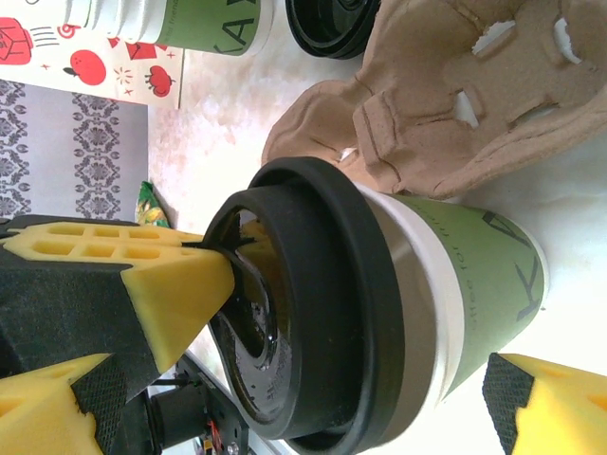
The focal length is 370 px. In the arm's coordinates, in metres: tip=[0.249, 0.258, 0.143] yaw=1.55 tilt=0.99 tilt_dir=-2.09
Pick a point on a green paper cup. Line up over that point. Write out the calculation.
Green paper cup: pixel (474, 275)
Where the gripper would land: (306, 372)
Gap right in the picture: about 0.018 m
Gap up in the picture: about 0.022 m
Picture right, in the arm's axes = (cos(yaw), sin(yaw)) = (cos(1.55), sin(1.55)) = (0.021, 1.000)
Picture up, in the arm's axes = (-sin(yaw), cos(yaw)) = (-1.000, 0.021)
Move = gap right * picture right + gap up * picture up = 0.018 * (0.021, 1.000) + 0.022 * (-1.000, 0.021) = (-0.022, 0.018) m
Goal = tip + move = (0.249, 0.258) + (-0.022, 0.018) = (0.227, 0.276) m
Distance to move = sqrt((-0.022)^2 + 0.018^2) = 0.028 m
Lined up before the move (within 0.02 m)? 0.028 >= 0.02, so no
